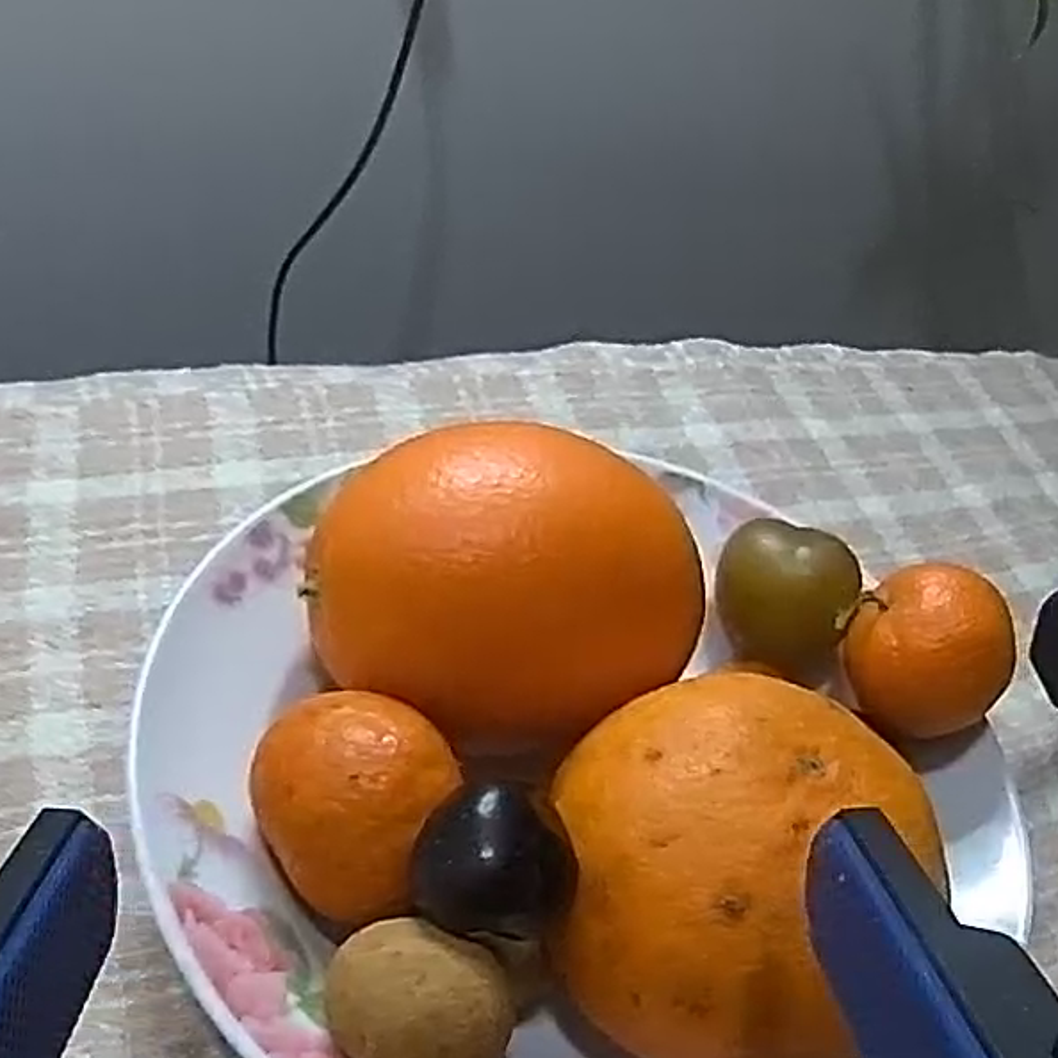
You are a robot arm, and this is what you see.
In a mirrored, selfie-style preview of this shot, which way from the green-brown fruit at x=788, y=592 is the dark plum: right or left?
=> right
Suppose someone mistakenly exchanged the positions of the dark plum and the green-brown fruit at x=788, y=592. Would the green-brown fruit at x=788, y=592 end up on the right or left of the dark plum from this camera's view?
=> left
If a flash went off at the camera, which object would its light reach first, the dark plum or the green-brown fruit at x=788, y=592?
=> the dark plum
